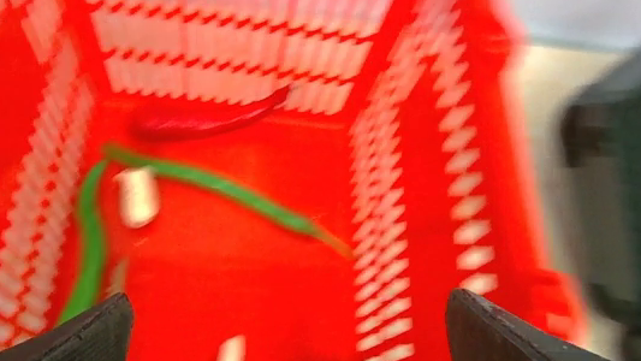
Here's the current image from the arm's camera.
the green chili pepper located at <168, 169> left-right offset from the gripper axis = 117 millimetres left
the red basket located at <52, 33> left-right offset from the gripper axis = 185 millimetres left
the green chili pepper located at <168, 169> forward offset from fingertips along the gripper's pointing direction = 282 millimetres
